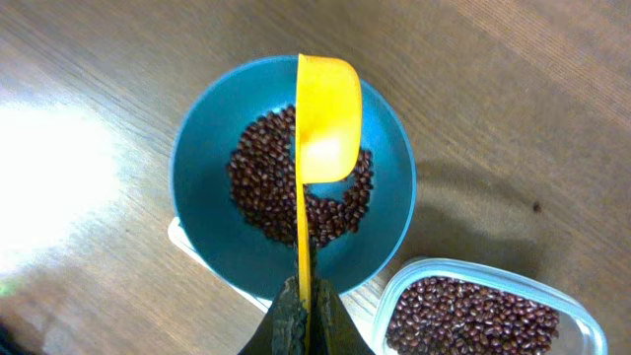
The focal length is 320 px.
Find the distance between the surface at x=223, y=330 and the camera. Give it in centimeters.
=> 34.9 cm
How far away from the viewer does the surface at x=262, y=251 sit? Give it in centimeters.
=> 27.0 cm
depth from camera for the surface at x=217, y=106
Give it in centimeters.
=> 23.2 cm
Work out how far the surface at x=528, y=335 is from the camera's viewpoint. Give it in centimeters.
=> 27.2 cm
